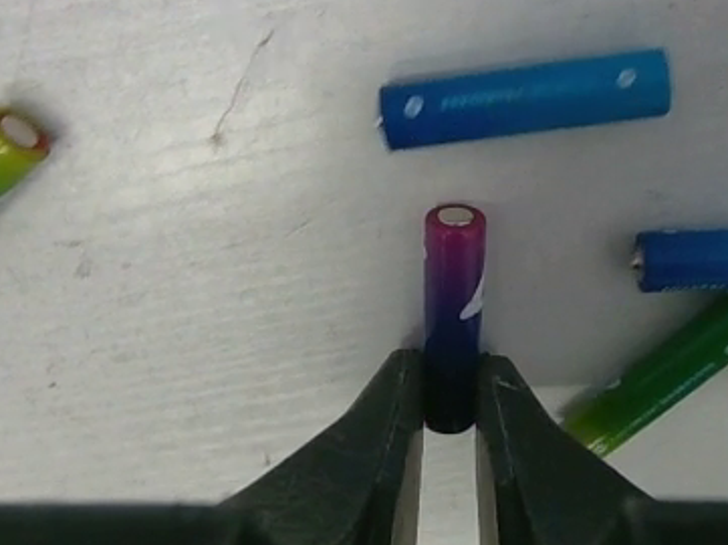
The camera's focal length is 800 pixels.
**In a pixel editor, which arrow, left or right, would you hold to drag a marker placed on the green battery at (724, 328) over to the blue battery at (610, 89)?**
left

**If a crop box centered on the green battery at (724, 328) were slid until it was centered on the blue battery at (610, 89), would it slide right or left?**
left

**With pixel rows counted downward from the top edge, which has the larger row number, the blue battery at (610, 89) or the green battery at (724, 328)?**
the green battery

